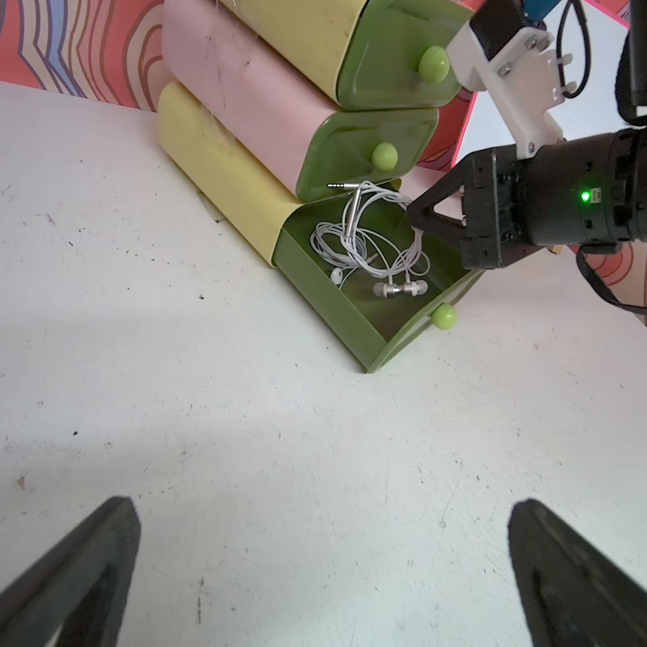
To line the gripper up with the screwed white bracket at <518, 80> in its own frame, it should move 0.116 meters right and 0.103 meters up.
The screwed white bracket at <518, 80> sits 0.257 meters from the gripper's fingertips.
